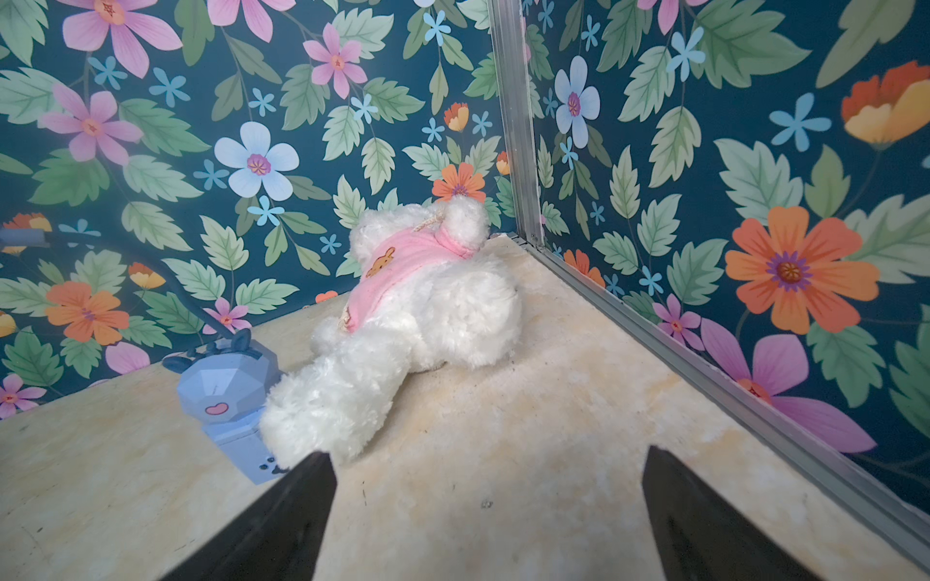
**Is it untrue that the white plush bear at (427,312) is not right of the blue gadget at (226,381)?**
Yes.

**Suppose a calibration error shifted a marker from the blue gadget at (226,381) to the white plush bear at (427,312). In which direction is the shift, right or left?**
Right.

